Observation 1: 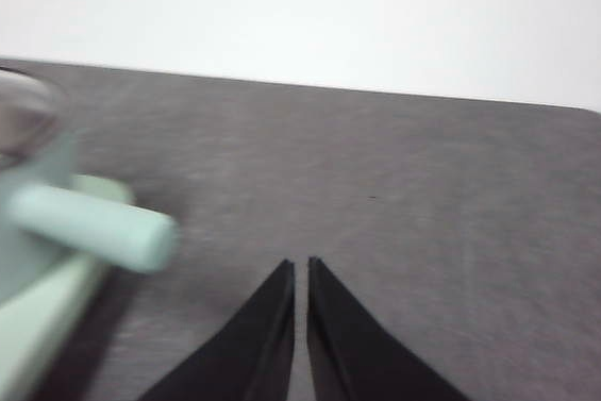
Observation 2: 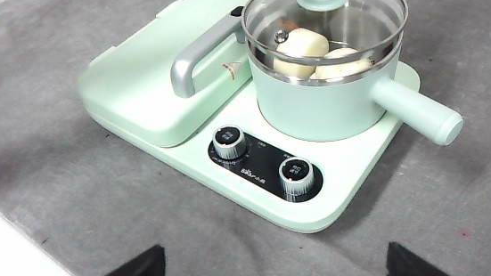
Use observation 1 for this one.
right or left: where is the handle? left
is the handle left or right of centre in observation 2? right
